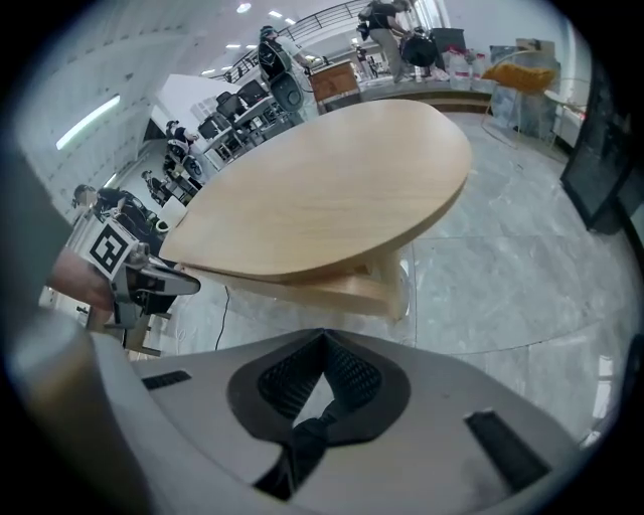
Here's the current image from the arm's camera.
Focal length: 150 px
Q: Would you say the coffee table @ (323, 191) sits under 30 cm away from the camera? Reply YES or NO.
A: YES
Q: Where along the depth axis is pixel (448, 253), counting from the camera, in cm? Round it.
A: It's roughly 46 cm from the lens.
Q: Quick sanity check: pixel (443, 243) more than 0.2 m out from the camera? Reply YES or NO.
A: YES
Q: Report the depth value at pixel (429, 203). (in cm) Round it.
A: Approximately 9 cm.
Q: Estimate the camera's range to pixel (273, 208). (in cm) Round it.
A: Depth: 16 cm.
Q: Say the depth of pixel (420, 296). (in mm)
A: Around 436 mm.
